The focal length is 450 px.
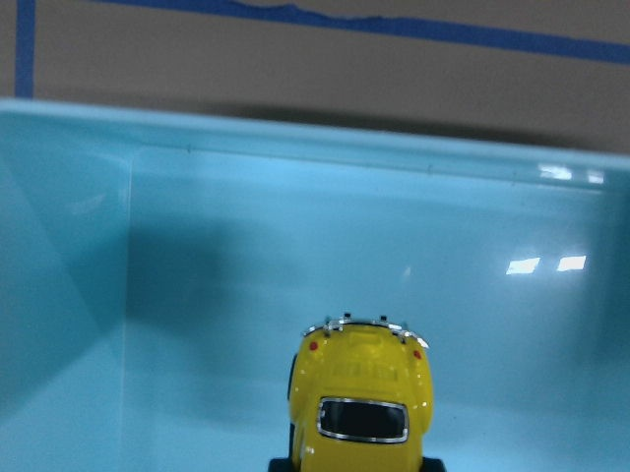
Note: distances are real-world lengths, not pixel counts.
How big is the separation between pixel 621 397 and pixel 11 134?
0.321 metres

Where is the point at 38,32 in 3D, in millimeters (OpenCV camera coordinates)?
(-147, -107, 240)

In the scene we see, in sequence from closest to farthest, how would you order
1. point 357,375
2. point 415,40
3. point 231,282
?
point 357,375 → point 415,40 → point 231,282

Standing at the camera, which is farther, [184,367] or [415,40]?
[184,367]

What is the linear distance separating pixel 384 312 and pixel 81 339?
156 mm

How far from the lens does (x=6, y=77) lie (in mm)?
244

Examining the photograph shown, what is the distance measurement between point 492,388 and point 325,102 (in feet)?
0.597

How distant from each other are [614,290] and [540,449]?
98mm

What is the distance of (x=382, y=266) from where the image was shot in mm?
247

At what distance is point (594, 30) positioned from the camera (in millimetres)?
227

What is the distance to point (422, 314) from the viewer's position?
24.9cm

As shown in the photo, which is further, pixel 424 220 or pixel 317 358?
pixel 424 220

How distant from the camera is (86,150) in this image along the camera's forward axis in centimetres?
21.0

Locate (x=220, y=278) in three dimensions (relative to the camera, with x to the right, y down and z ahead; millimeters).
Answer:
(-52, 25, 252)

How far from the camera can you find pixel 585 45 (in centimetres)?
22.8

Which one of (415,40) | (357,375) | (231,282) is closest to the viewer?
(357,375)

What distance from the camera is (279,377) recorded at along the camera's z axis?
257 millimetres

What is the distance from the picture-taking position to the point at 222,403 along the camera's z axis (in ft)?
0.856

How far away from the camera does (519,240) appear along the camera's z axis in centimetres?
24.2

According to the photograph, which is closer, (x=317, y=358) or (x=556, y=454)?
(x=317, y=358)

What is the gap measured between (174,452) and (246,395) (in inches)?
2.22

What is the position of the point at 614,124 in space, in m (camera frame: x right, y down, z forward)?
(0.154, -0.057, 0.233)
